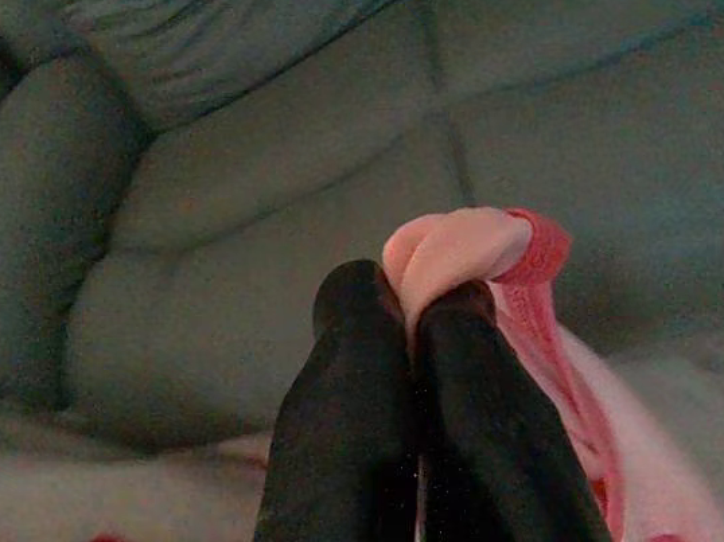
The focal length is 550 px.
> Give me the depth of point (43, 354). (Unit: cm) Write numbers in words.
sixty-two centimetres
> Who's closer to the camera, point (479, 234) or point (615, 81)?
point (479, 234)
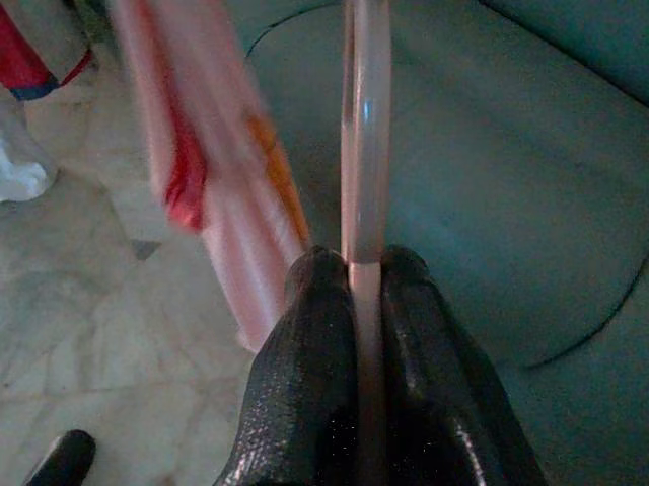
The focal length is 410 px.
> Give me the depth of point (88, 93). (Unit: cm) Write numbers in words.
ninety-five centimetres
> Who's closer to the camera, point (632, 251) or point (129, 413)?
point (632, 251)
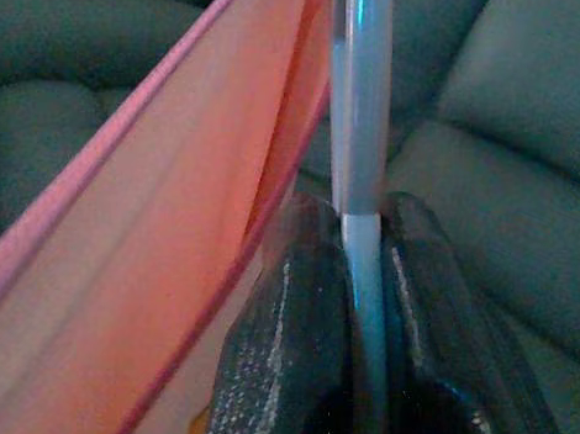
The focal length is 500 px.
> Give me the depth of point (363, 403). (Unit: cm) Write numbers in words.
seven centimetres
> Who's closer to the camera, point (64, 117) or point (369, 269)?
point (369, 269)
